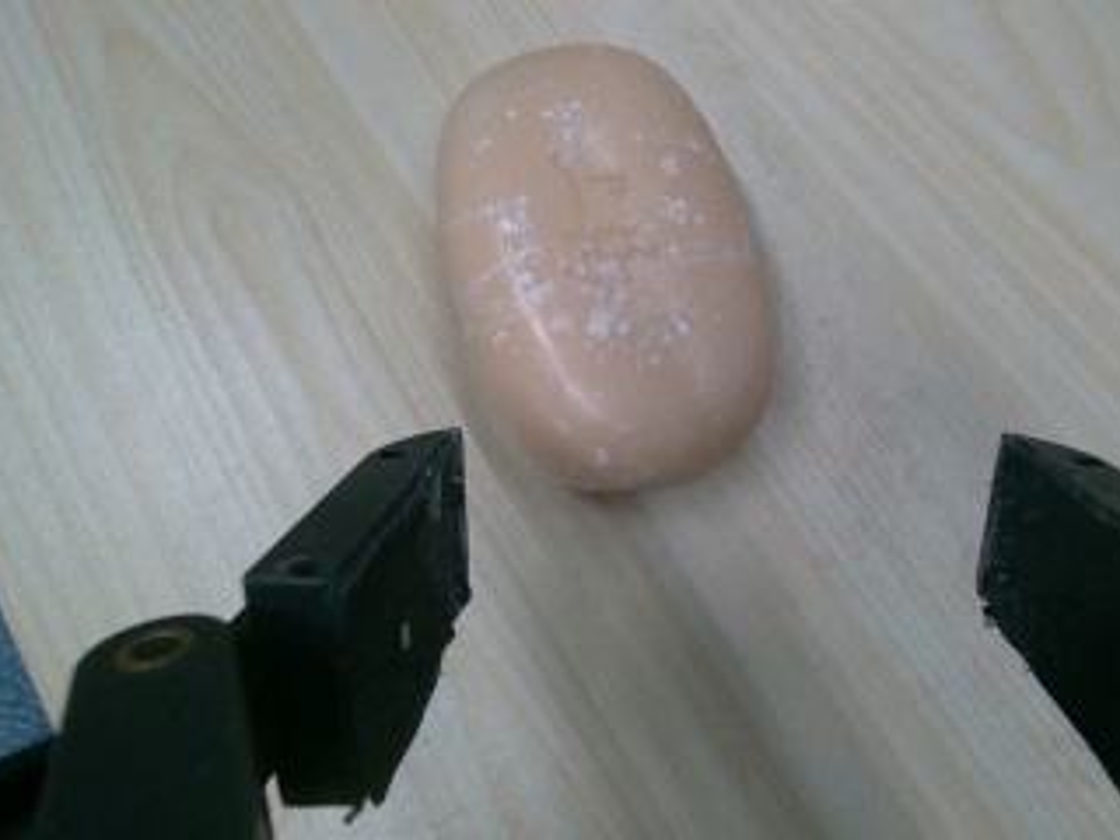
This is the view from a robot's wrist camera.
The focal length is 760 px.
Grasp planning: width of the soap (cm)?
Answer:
~5.7 cm.
